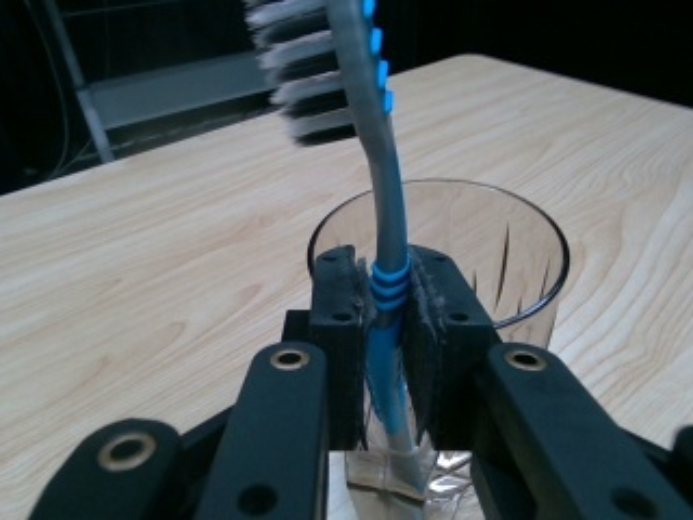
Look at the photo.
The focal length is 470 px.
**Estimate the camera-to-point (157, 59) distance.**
About 1.48m

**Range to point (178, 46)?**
About 1.49m

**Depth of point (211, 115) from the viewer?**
About 1.96m

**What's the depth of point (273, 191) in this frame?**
About 0.37m

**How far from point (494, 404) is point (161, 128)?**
About 2.06m

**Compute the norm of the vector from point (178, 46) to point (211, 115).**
About 0.48m

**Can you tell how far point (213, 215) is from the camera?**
About 0.35m

